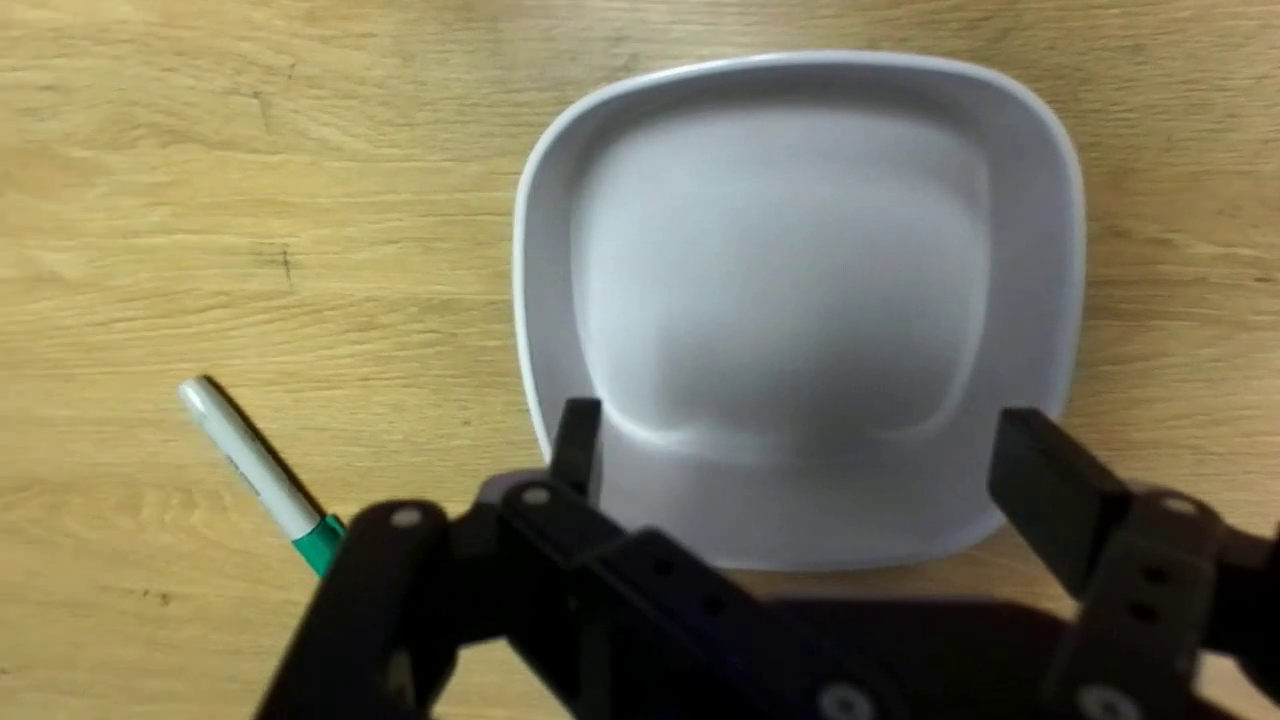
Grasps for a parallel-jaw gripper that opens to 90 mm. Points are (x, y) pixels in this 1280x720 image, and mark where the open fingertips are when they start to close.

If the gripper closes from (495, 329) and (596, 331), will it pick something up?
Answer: Yes

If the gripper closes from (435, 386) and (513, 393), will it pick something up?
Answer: No

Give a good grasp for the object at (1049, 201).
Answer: [[975, 187], [1076, 105]]

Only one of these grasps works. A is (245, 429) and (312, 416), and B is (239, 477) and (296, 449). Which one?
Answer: B

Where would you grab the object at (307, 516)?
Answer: [[229, 472], [291, 436]]

